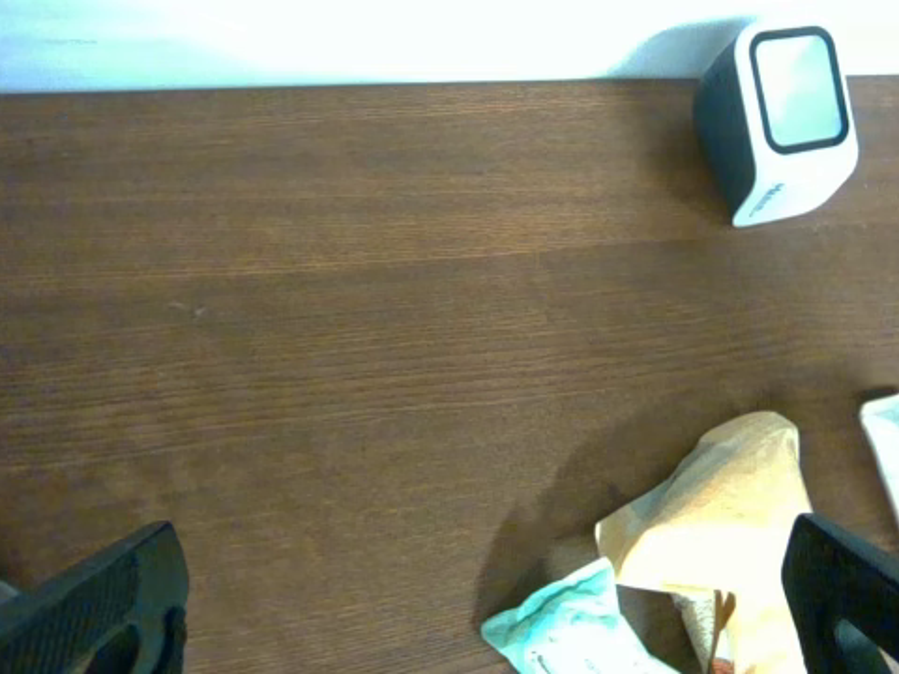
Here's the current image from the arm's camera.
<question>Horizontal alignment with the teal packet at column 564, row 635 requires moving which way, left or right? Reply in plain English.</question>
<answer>To grasp the teal packet at column 564, row 635, the jaws have to slide right.</answer>
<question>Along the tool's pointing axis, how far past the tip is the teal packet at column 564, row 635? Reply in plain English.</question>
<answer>The along-axis distance from the fingertips to the teal packet at column 564, row 635 works out to 148 millimeters.</answer>
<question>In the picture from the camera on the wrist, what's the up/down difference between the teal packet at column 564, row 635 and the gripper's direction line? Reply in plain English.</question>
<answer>The up/down move of the end effector in its own frame that lines it up with the teal packet at column 564, row 635 is 210 millimeters down.</answer>
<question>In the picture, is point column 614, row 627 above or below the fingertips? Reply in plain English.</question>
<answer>Point column 614, row 627 appears below the fingertips in the picture.</answer>
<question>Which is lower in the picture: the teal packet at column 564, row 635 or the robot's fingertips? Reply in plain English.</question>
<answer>The teal packet at column 564, row 635 is lower in the picture.</answer>
